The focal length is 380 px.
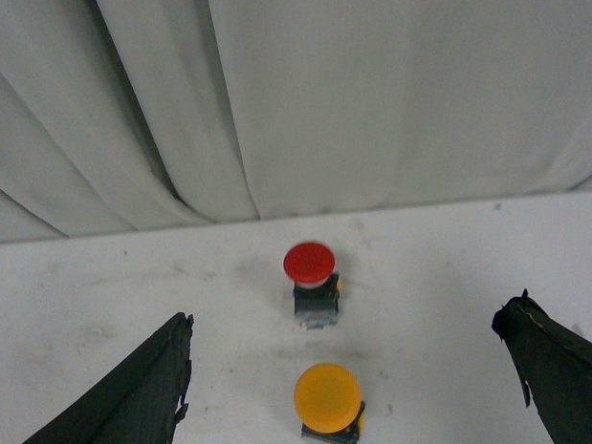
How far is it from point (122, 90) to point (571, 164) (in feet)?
1.275

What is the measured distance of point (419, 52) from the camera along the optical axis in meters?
0.253

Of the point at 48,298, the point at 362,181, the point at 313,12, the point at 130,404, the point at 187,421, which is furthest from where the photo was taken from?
the point at 48,298

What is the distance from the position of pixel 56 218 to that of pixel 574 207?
52.6 centimetres

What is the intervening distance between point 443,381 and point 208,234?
266 millimetres

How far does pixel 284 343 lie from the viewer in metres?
0.316

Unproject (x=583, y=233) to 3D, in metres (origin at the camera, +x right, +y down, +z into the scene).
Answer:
(0.269, 0.011, 0.349)

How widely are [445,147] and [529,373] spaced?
0.878ft

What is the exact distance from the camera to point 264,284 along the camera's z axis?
358 mm

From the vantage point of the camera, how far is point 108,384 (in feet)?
0.250

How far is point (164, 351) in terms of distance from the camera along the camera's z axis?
0.289ft

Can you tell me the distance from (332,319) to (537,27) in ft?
0.822

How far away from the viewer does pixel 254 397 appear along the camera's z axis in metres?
0.289

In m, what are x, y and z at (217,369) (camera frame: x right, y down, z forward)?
(-0.064, 0.120, 0.308)

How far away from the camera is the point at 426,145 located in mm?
322

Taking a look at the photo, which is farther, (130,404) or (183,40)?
(183,40)

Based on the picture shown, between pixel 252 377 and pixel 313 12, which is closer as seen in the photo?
pixel 313 12

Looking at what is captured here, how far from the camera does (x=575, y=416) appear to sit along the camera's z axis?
73 millimetres

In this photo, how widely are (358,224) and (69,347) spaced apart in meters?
0.295

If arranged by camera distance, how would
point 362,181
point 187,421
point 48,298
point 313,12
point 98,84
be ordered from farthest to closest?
point 48,298
point 362,181
point 187,421
point 98,84
point 313,12

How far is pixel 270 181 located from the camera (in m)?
0.353

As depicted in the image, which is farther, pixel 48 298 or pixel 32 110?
pixel 48 298

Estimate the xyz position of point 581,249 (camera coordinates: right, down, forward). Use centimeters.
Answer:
(25.8, 2.5, 33.9)
